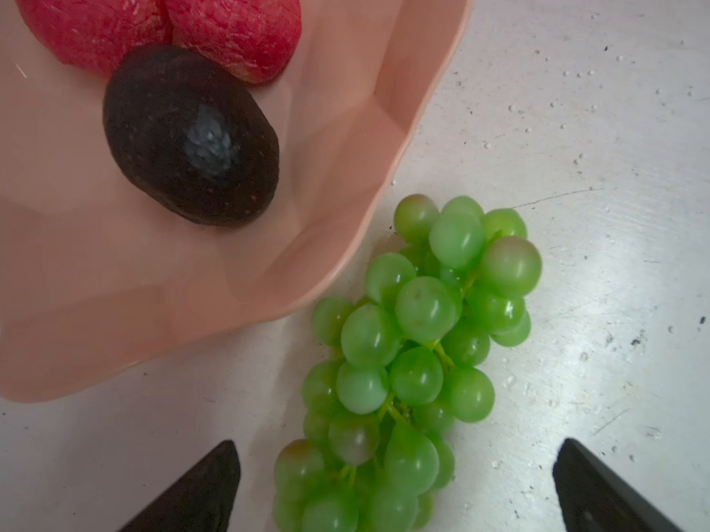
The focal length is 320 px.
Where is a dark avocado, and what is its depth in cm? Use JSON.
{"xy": [188, 129], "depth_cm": 11.4}
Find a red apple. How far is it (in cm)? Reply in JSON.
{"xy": [89, 32], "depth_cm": 14.0}
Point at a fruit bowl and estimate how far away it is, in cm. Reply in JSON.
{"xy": [95, 309], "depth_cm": 12.8}
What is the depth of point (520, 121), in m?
0.167
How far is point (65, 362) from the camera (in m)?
0.108
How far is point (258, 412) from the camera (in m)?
0.158
